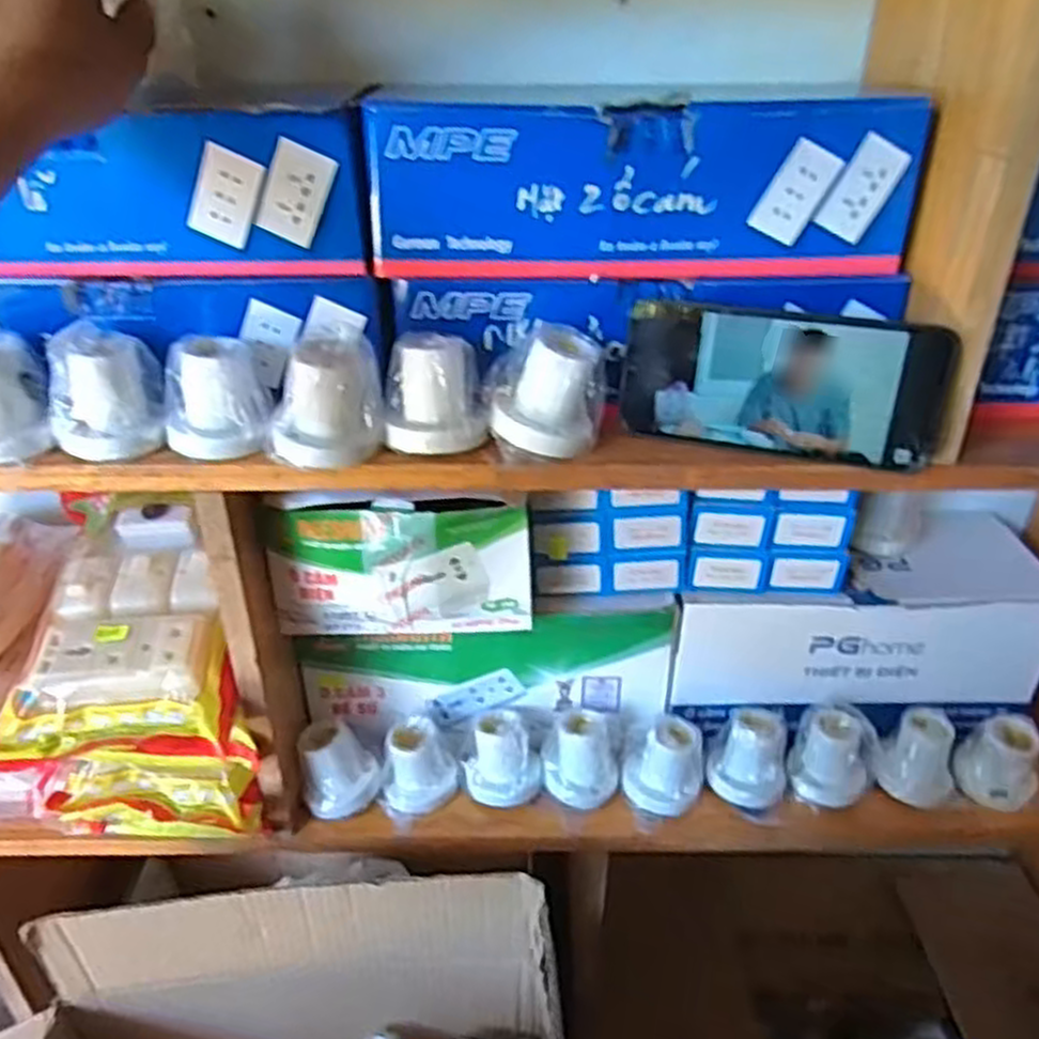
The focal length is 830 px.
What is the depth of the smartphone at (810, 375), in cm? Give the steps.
Edge pixels: (621, 369), (948, 401)
True size across the view ≈ 17.7 cm
Size in pixels = √((948 - 621)² + (401 - 369)²) = 329 px
Distance = focal length · true size / size in pixels = 830 · 17.7 / 329 = 44.7 cm
